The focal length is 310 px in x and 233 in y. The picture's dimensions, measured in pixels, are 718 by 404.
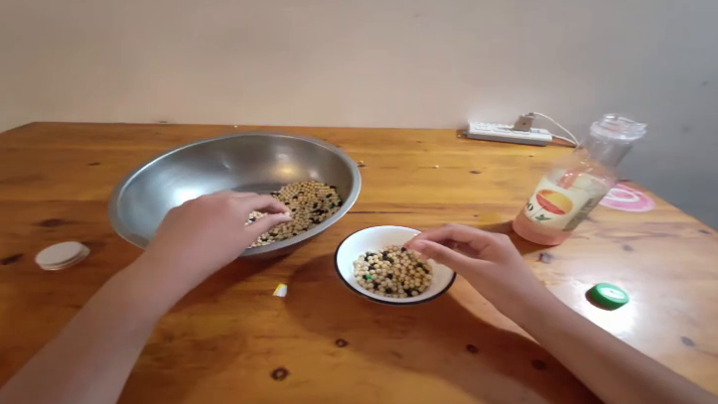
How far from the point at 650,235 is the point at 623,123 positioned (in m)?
0.231

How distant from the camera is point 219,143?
38.7cm

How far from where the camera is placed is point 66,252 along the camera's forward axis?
331mm

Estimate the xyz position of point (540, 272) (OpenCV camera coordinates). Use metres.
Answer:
(0.199, 0.104, 0.346)

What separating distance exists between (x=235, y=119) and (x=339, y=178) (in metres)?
0.443

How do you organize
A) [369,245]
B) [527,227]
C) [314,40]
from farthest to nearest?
[314,40]
[527,227]
[369,245]

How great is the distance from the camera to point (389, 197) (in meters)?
0.461

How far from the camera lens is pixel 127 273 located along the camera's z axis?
215 mm

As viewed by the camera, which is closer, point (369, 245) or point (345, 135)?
point (369, 245)

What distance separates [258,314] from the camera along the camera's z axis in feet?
0.932

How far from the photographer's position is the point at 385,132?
2.217 ft

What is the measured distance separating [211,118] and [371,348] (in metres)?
0.672

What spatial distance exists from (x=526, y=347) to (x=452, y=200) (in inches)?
9.75

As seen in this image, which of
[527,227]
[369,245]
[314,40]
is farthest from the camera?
[314,40]

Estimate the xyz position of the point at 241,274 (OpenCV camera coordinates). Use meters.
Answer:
(-0.121, 0.098, 0.322)

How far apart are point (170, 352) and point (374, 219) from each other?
0.264m

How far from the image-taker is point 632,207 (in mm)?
459

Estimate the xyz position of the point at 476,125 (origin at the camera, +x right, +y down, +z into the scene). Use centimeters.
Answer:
(26.0, -22.4, 67.8)

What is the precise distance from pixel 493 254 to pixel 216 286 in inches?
10.14

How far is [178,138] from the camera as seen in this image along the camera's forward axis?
2.025ft

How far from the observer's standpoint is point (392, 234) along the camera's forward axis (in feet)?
1.118

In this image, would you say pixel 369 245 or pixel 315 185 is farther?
pixel 315 185
